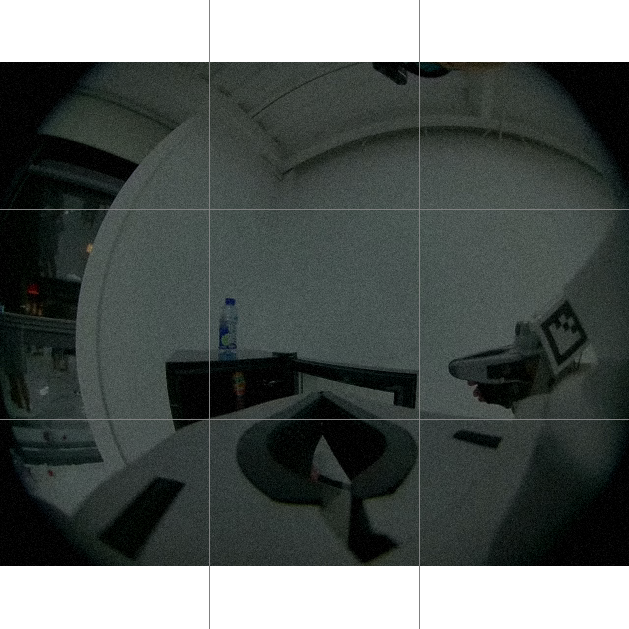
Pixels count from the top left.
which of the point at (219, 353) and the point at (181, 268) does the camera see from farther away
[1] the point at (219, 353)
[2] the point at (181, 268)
2
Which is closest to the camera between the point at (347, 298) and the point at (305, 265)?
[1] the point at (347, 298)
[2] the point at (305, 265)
1
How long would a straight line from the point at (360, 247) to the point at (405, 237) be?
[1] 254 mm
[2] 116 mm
1
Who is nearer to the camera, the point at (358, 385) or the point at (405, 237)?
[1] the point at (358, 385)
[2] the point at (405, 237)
1
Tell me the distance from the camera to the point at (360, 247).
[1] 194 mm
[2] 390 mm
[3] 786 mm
3
